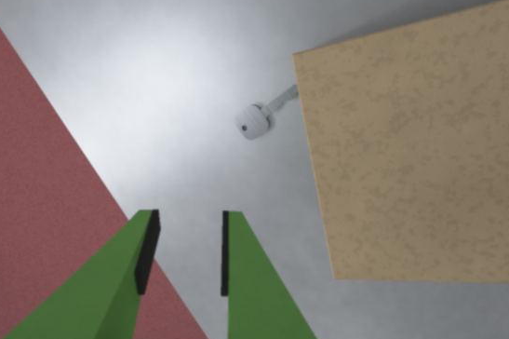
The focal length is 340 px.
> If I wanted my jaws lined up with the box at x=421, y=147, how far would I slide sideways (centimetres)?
9.9 centimeters right
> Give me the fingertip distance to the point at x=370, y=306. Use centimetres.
about 21.0 centimeters
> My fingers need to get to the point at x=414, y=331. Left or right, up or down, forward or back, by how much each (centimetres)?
14.7 centimeters right, 16.2 centimeters down, 7.1 centimeters forward
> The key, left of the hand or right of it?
right
